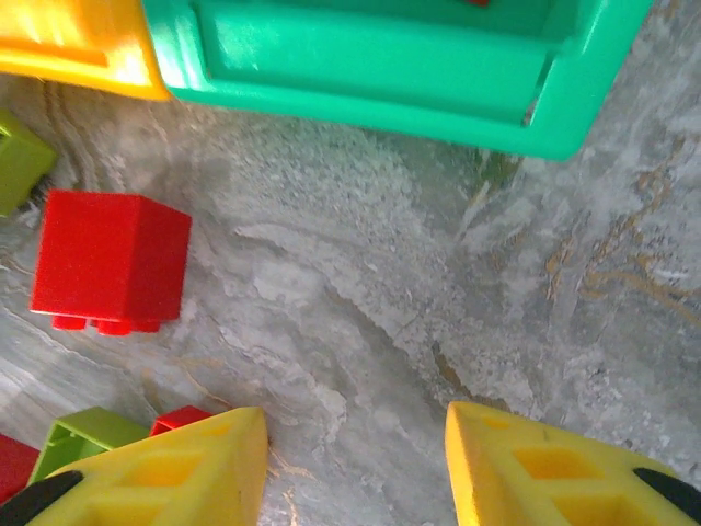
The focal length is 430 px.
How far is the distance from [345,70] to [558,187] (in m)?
0.080

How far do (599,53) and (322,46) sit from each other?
66 millimetres

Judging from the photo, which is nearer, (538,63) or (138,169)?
(538,63)

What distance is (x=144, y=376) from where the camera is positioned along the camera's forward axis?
0.154 meters

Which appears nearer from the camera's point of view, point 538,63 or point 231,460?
point 231,460

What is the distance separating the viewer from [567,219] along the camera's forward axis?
0.457 feet

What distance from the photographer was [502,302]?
0.458 ft

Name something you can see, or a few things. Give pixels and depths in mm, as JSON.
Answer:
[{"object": "red lego", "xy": [107, 260], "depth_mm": 126}]

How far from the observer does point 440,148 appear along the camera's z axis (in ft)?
0.484

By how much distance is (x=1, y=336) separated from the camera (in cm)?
16.4

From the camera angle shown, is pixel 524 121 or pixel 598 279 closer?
pixel 524 121

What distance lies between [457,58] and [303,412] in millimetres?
117

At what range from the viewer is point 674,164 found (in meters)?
0.136

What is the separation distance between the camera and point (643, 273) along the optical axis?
13.4 cm

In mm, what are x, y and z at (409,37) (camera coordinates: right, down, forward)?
(14, -56, 105)

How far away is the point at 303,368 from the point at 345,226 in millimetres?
51

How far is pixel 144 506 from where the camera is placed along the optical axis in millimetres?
58

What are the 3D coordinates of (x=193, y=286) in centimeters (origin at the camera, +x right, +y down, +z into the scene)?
(-5.8, 0.8, 15.5)
